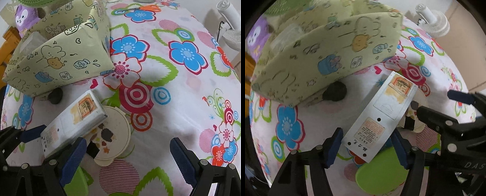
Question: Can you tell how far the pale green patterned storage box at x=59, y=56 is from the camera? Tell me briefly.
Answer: 4.6 inches from the camera.

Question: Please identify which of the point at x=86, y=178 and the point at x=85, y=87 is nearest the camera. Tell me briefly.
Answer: That would be the point at x=86, y=178.

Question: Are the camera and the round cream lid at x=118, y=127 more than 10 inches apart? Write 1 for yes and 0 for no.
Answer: 0

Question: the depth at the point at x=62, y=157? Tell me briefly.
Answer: Somewhere near 3.0 inches.

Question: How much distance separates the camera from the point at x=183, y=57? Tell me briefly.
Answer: Maybe 6.7 inches.

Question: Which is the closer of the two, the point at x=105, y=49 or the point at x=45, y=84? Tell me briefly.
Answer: The point at x=105, y=49 is closer.

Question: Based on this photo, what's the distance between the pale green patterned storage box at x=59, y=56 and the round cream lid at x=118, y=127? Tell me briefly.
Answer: They're about 4.6 inches apart.

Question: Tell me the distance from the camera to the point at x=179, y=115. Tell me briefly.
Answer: It's 5.5 inches away.

